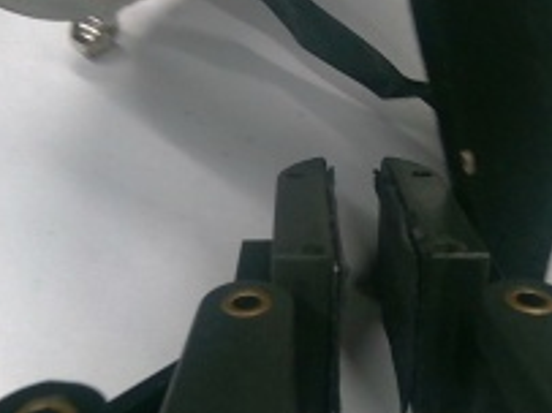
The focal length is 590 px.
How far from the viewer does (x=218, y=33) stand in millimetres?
157

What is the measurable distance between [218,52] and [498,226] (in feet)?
0.301

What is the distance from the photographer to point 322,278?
0.239ft

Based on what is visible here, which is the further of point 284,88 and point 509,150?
point 284,88

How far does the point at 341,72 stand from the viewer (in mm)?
147

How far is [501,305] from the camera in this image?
0.218 feet

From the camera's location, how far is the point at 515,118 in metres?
0.088

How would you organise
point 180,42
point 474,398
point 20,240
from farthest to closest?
point 180,42 > point 20,240 > point 474,398

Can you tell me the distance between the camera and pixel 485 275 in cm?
7.3

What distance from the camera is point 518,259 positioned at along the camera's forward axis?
0.305ft

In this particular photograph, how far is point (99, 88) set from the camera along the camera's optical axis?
0.491 feet

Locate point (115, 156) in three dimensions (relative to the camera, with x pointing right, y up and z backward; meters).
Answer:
(-0.037, 0.012, -0.139)

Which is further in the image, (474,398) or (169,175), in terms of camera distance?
(169,175)

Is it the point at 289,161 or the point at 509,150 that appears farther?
the point at 289,161

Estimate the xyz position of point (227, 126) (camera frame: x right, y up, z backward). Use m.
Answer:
(-0.011, 0.019, -0.141)

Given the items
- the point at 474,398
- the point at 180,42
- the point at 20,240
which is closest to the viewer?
the point at 474,398

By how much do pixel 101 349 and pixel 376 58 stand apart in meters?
0.092

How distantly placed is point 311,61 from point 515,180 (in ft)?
0.245

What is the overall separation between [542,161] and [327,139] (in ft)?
0.180

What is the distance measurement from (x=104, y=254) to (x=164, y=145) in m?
0.029

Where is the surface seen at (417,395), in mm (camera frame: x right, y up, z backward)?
(18, -24, -77)

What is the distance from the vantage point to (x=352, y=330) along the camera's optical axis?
0.320ft

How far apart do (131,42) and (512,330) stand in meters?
0.128
